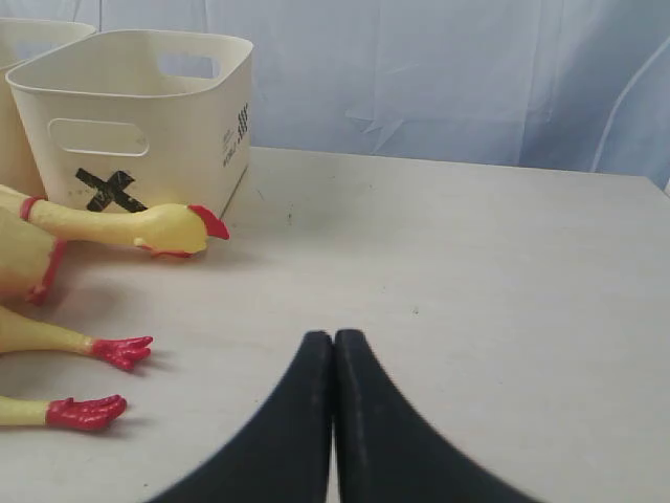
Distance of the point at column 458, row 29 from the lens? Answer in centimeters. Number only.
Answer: 70.3
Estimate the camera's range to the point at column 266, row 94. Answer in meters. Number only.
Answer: 0.788
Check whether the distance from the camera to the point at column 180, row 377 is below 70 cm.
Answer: yes
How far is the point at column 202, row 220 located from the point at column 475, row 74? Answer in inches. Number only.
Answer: 18.8
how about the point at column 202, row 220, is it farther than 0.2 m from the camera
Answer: yes
